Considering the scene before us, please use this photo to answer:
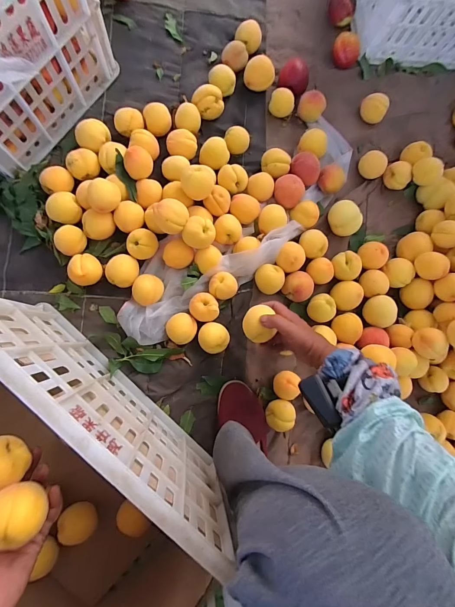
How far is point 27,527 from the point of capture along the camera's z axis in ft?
1.000

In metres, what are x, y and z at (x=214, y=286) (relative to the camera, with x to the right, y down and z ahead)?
(-0.026, -0.033, 0.583)

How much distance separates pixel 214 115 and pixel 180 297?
0.392m

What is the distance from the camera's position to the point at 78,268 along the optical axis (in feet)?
1.782

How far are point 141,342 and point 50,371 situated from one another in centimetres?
20.9

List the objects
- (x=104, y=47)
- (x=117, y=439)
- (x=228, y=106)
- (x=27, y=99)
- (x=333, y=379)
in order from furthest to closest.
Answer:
(x=228, y=106)
(x=104, y=47)
(x=27, y=99)
(x=333, y=379)
(x=117, y=439)

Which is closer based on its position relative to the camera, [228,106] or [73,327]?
[73,327]

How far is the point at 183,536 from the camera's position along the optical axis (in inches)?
11.51

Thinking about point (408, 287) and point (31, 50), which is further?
point (408, 287)

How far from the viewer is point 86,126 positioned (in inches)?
22.42

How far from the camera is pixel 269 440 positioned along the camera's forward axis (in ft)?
1.959

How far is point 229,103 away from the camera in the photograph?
0.668 meters

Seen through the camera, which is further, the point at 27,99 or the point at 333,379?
the point at 27,99

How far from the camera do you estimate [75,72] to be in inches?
22.13

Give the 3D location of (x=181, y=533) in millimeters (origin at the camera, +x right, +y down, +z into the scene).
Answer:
(-45, 224, 292)

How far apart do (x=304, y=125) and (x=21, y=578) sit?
2.884ft

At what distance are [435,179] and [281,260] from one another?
39.5 centimetres

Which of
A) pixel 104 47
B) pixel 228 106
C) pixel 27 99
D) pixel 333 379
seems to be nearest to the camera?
pixel 333 379

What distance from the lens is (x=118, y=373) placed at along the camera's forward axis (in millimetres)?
569

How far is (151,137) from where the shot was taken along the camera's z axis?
59.6cm

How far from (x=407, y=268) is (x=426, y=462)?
17.64 inches

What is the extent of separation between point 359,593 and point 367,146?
31.86 inches

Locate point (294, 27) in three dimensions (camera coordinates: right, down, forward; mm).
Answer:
(157, -653, 709)
